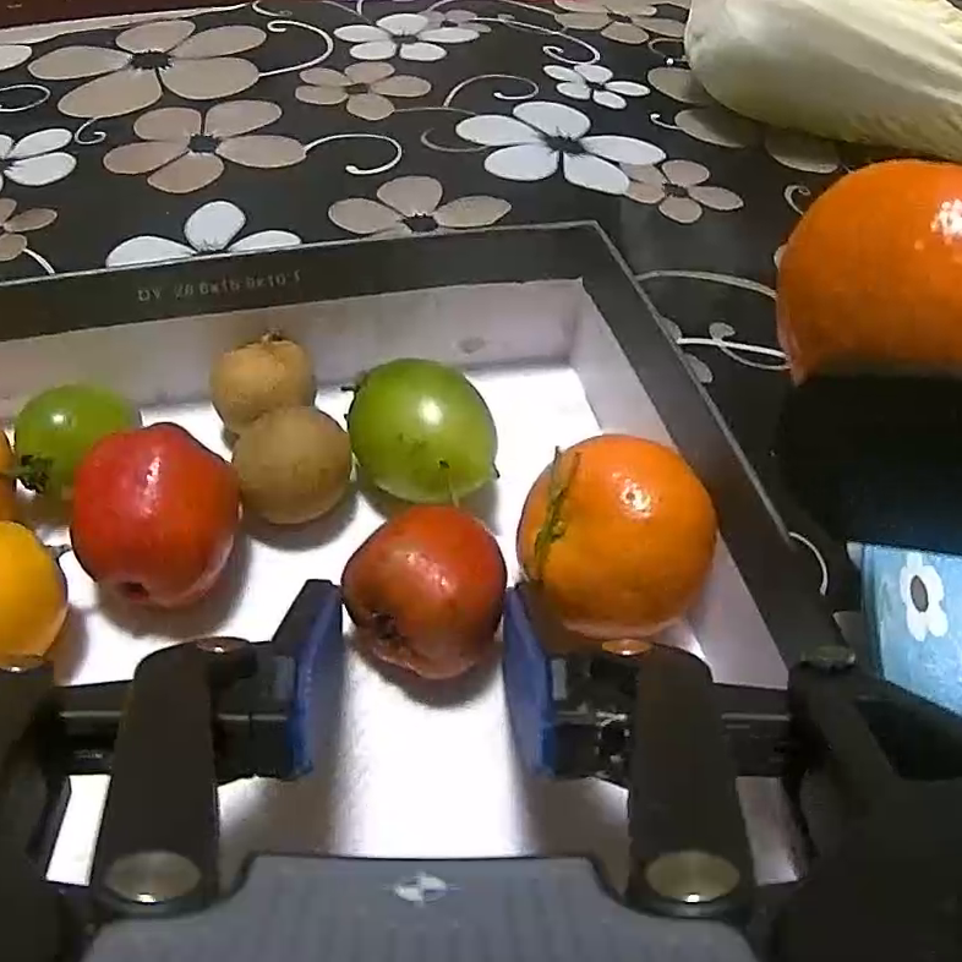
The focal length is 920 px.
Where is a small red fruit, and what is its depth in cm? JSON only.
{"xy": [424, 591], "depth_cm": 15.1}
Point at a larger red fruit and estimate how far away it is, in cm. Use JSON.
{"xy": [154, 514], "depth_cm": 16.5}
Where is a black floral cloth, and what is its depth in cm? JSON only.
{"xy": [182, 114], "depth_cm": 34.2}
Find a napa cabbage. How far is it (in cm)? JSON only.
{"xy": [880, 59], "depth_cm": 31.9}
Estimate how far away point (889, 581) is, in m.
0.168
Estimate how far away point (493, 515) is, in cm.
20.4
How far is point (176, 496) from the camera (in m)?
0.167
